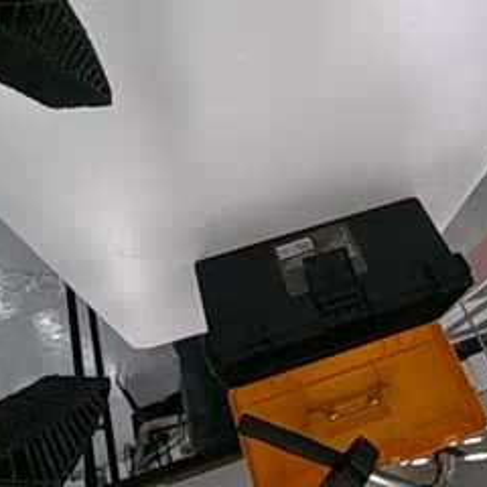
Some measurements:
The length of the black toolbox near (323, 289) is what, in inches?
12.7 in.

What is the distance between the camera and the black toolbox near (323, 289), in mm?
551 mm.

